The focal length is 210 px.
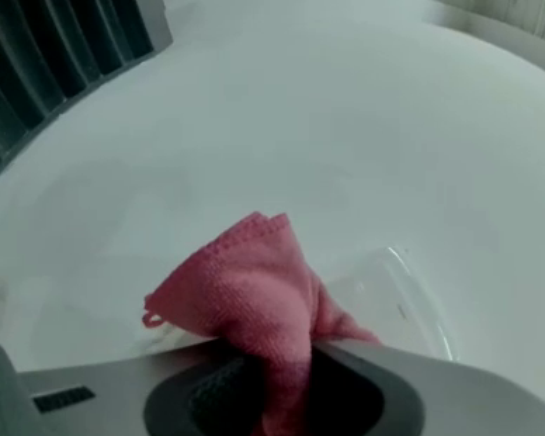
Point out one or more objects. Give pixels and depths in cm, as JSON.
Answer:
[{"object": "bunched pink cloth", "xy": [246, 291], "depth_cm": 8.3}]

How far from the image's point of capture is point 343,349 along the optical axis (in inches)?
3.06

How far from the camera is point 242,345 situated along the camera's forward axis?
0.256 ft

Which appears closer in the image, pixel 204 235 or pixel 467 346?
pixel 467 346

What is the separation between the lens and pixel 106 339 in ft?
0.40

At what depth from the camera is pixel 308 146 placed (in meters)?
0.22

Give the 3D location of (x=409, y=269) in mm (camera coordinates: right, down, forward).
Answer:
(88, 33, 118)

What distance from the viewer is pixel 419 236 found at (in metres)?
0.14

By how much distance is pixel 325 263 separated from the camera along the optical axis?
5.33 inches

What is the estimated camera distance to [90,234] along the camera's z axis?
0.624 feet

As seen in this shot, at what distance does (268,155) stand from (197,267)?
157 mm

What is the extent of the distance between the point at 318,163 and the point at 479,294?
6.78 inches

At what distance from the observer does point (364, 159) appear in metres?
0.19

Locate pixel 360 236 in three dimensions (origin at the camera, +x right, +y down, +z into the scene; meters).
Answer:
(0.063, 0.014, 0.144)

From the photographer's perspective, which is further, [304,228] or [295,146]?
[295,146]

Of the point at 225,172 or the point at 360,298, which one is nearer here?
the point at 360,298

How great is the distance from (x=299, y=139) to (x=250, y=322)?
198 mm

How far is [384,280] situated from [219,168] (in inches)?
7.21
